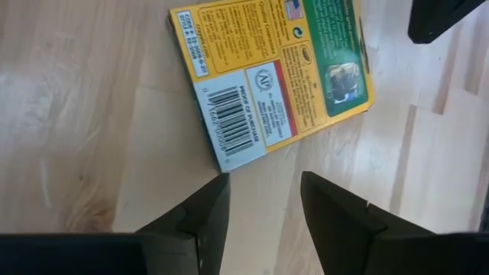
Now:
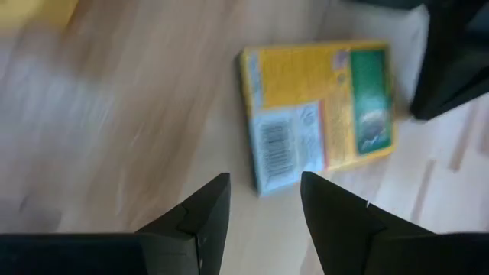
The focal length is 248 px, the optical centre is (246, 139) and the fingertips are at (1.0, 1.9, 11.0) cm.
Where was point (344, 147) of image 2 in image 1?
[312, 110]
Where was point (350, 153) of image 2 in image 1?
[320, 116]
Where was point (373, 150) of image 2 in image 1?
[346, 109]
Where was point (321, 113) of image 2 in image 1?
[278, 74]
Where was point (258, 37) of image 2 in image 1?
out of view
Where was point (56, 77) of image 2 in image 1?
out of view
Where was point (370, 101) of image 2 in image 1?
[335, 54]
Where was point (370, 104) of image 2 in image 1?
[335, 57]
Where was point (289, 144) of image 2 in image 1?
[245, 114]
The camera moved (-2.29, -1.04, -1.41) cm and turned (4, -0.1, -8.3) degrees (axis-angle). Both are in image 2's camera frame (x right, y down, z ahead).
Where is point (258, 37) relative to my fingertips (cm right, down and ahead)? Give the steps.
Match in image 1: out of view, so can't triangulate
Estimated depth ~ 12.5 cm
Right of the camera = (x - centre x) * depth / focal length = (258 - 246) * 12.5 / 248 = 0.6 cm
Down from the camera = (y - centre y) * depth / focal length = (37 - 139) * 12.5 / 248 = -5.1 cm
Offset = (right, down, depth) - fingertips = (0.6, -5.1, 12.5) - (1.0, 1.9, 11.0) = (-0.4, -7.0, 1.5) cm
Between the fingers? no
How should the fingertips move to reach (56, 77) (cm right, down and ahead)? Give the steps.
Match in image 1: out of view, so can't triangulate
Estimated depth ~ 9.3 cm
Right of the camera = (x - centre x) * depth / focal length = (56 - 246) * 9.3 / 248 = -7.1 cm
Down from the camera = (y - centre y) * depth / focal length = (77 - 139) * 9.3 / 248 = -2.3 cm
Offset = (right, down, depth) - fingertips = (-7.1, -2.3, 9.3) - (1.0, 1.9, 11.0) = (-8.1, -4.2, -1.7) cm
Between the fingers? no
